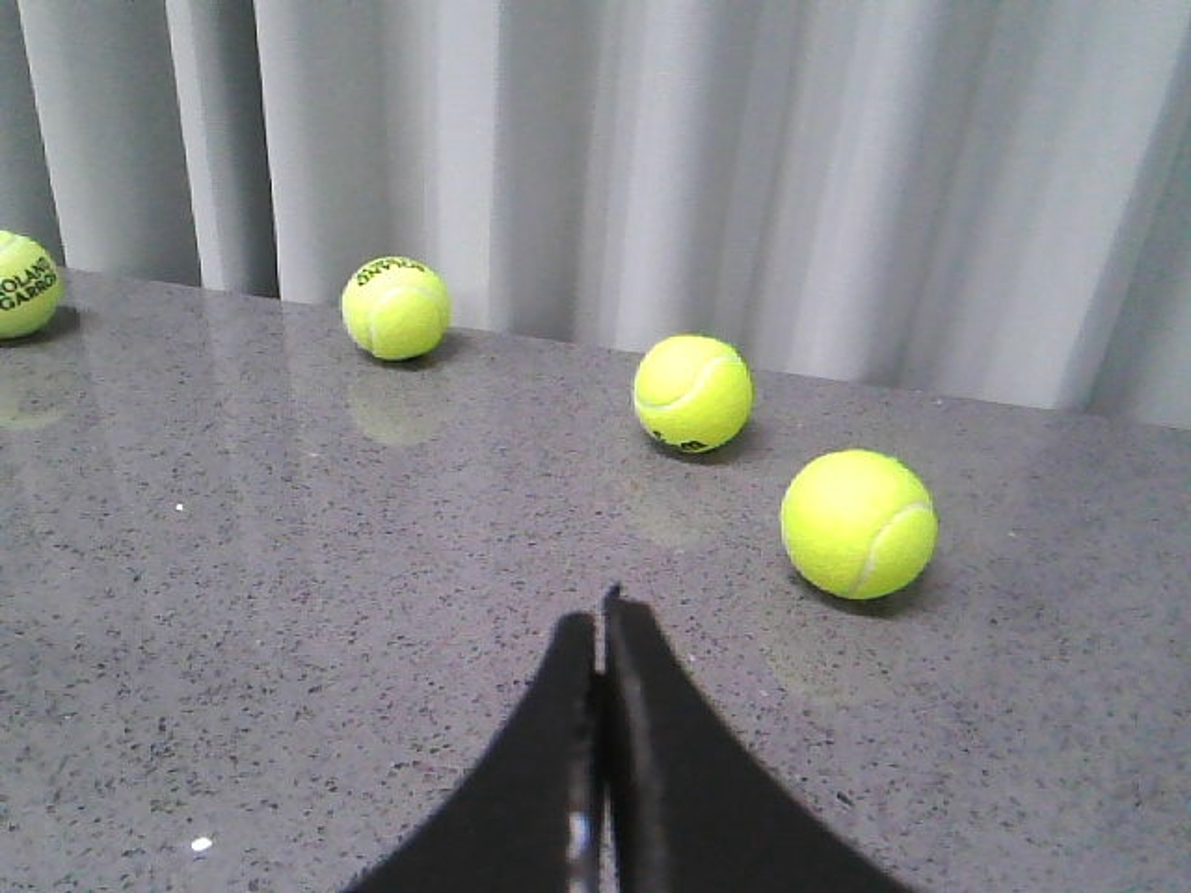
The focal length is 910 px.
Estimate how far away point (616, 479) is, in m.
0.499
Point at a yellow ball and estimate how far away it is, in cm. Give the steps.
Pixel: (858, 512)
Edge pixels: (782, 524), (936, 524)
Apparent span = 936 − 782 = 154 px
True span ≈ 6.5 cm
Distance = focal length × true span / apparent span = 910 × 6.5 / 154 = 38.4 cm
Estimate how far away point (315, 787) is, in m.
0.312
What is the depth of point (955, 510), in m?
0.497
